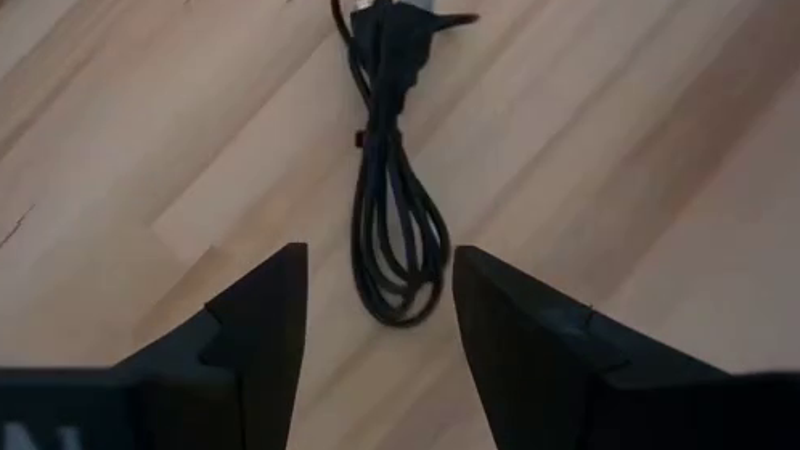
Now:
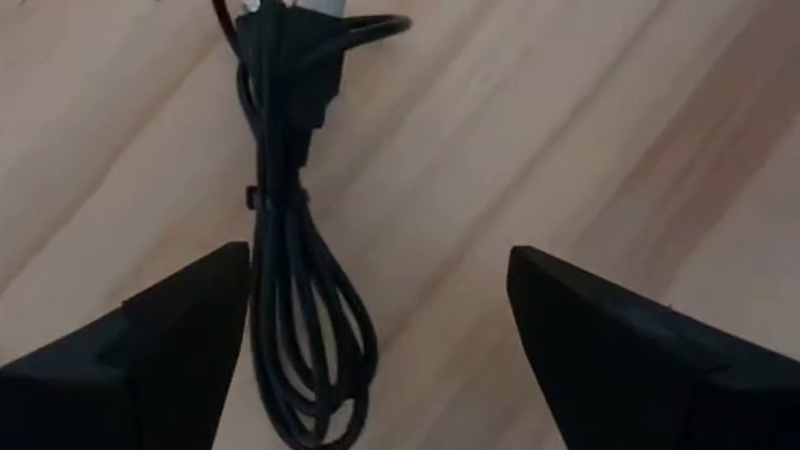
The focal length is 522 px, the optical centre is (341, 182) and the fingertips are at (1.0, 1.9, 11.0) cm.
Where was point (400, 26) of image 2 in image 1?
[472, 18]
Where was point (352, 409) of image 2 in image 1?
[431, 288]
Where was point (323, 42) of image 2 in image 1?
[421, 25]
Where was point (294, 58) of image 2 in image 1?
[400, 36]
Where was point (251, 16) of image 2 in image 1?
[363, 11]
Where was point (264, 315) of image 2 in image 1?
[363, 225]
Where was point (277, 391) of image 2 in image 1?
[372, 275]
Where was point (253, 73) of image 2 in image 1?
[371, 46]
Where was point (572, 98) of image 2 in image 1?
[594, 84]
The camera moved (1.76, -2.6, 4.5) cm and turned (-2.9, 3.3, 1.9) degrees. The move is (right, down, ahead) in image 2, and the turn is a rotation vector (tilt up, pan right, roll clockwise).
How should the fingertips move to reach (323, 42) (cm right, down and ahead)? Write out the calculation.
Match in image 1: (421, 25)
Lens distortion: small
Corrected for the turn = (421, 25) rotated by (2.9, -3.3, -1.9) degrees = (386, -5)
Shift in x = 386 - 323 = 63 px
Pixels from centre = 386 - 341 = 45 px
Depth = (focal length · move right - pixels from centre · move ahead) / shift = (522 · 1.76 - 45 · 4.5) / 63 = (918.72 - 202.5) / 63 = 716.22 / 63 = 11.4 cm
Right of the camera = (x - centre x) · depth / focal length = (323 - 341) · 11.4 / 522 = -0.4 cm
Down from the camera = (y - centre y) · depth / focal length = (42 - 182) · 11.4 / 522 = -3.1 cm
From the fingertips = (right, down, depth) - fingertips = (-0.4, -3.1, 11.4) - (1.0, 1.9, 11.0) = (-1.4, -5.0, 0.4) cm
Between the fingers? no
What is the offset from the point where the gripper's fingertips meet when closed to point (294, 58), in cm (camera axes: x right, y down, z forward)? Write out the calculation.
Match in image 1: (400, 36)
Lens distortion: small
Corrected for the turn = (400, 36) rotated by (2.9, -3.3, -1.9) degrees = (365, 6)
Shift in x = 365 - 294 = 71 px
Pixels from centre = 365 - 341 = 24 px
Depth = (focal length · move right - pixels from centre · move ahead) / shift = (522 · 1.76 - 24 · 4.5) / 71 = (918.72 - 108) / 71 = 810.72 / 71 = 11.4 cm
Right of the camera = (x - centre x) · depth / focal length = (294 - 341) · 11.4 / 522 = -1.0 cm
Down from the camera = (y - centre y) · depth / focal length = (58 - 182) · 11.4 / 522 = -2.7 cm
From the fingertips = (right, down, depth) - fingertips = (-1.0, -2.7, 11.4) - (1.0, 1.9, 11.0) = (-2.0, -4.6, 0.4) cm
Between the fingers? no
